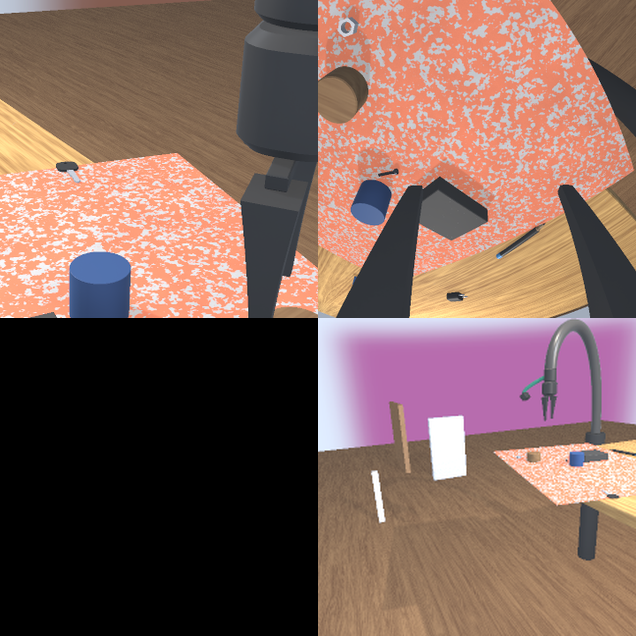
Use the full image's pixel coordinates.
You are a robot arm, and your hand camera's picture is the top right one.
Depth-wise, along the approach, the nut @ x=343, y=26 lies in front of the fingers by 127 mm.
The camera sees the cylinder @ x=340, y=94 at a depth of 181 mm.
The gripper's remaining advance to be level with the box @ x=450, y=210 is 104 mm.
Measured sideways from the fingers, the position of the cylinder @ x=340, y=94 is 122 mm to the left.
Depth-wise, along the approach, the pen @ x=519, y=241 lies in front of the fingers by 117 mm.
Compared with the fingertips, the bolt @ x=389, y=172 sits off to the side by 101 mm to the left.
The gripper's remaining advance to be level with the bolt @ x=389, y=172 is 125 mm.
